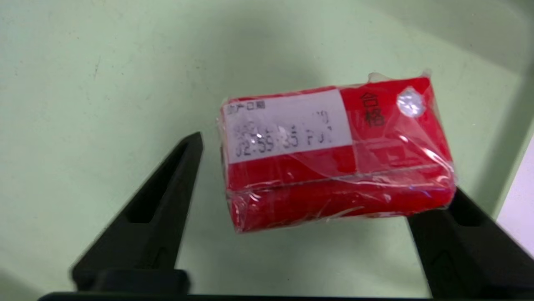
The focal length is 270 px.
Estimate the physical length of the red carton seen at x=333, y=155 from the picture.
4.6 centimetres

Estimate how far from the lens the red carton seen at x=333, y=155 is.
5.3 centimetres

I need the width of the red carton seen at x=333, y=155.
2.8 centimetres

